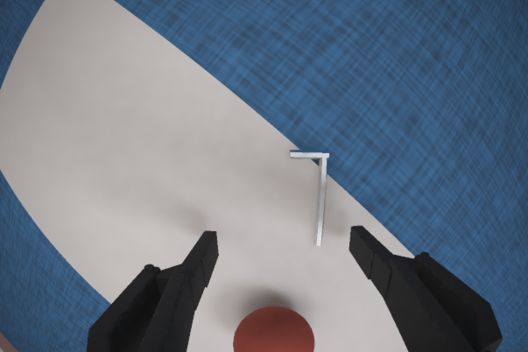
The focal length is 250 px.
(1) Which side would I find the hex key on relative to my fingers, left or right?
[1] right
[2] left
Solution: 1
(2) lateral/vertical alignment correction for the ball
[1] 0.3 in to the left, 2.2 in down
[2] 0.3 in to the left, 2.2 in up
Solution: 1
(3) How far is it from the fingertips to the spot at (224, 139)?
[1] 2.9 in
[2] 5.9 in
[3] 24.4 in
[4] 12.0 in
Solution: 1
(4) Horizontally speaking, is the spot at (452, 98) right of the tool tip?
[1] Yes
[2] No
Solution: 1
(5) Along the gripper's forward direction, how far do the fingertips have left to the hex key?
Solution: 0.4 in.
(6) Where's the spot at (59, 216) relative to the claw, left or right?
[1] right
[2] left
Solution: 2
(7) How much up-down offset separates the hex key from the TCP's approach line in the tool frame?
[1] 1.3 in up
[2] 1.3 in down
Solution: 1
